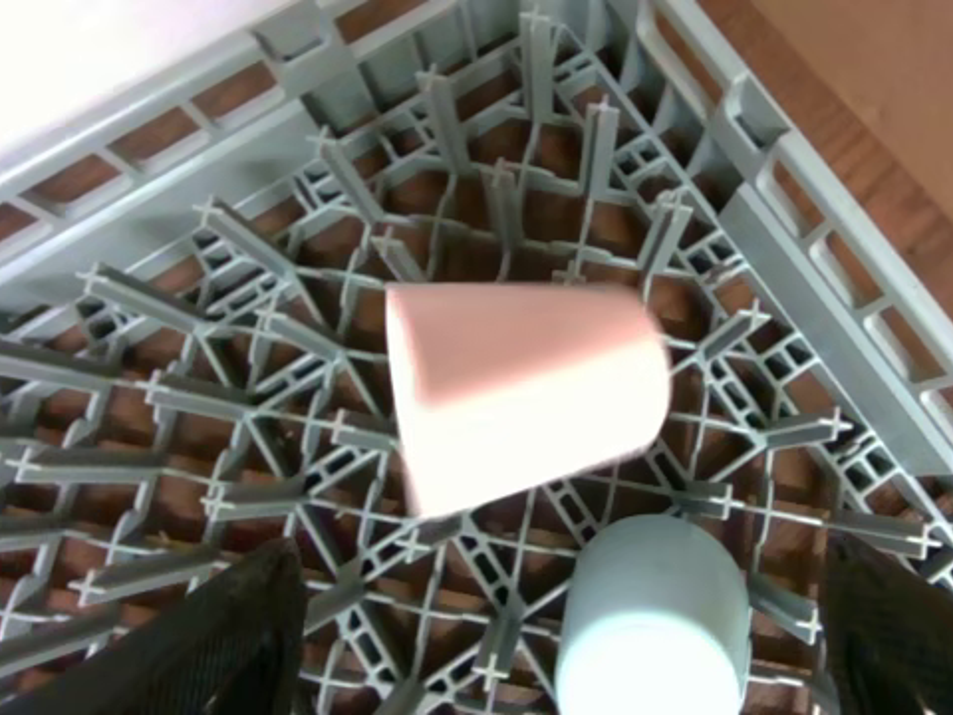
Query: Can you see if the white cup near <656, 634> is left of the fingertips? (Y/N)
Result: N.
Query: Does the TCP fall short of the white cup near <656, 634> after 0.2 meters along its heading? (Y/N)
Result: N.
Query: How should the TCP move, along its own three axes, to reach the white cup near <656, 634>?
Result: Right: 0.026 meters, down: 0.088 meters, forward: 0.071 meters.
